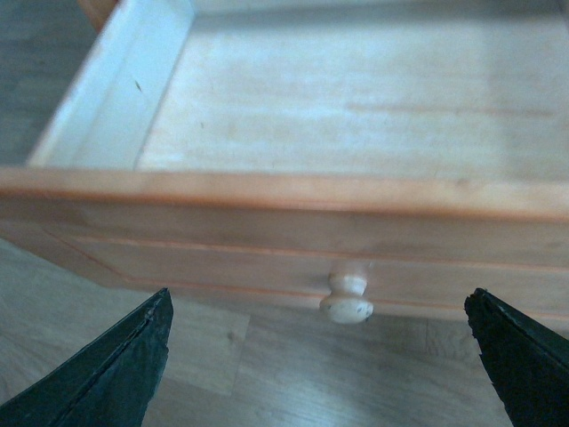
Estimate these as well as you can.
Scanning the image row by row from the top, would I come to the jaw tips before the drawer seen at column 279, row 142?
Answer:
No.
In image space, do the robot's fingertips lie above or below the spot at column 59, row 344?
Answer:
The robot's fingertips appear above the spot at column 59, row 344 in the image.
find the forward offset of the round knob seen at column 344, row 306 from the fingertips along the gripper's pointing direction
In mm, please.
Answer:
45 mm more.
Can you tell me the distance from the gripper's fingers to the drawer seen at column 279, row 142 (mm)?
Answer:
Roughly 189 mm.
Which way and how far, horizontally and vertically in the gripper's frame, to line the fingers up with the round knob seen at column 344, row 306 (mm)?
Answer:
The gripper should go 19 mm right and 47 mm down.
